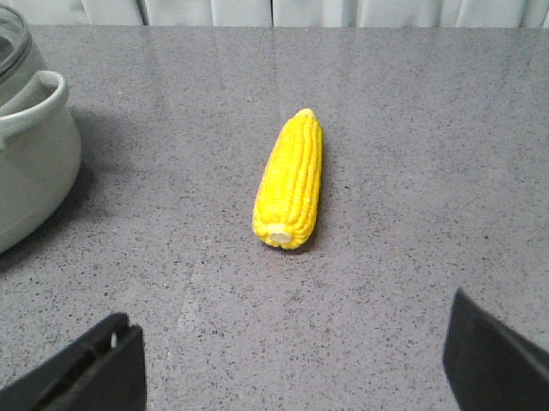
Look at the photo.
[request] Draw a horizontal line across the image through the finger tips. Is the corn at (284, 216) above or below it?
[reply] In the image, the corn at (284, 216) is above the finger tips.
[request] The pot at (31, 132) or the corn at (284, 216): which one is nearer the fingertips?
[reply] Should be the corn.
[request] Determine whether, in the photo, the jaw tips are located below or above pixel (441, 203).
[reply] In the photo, the jaw tips are below pixel (441, 203).
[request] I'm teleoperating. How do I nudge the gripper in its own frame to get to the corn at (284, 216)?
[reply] Move 4 mm left, 55 mm down and 235 mm forward.
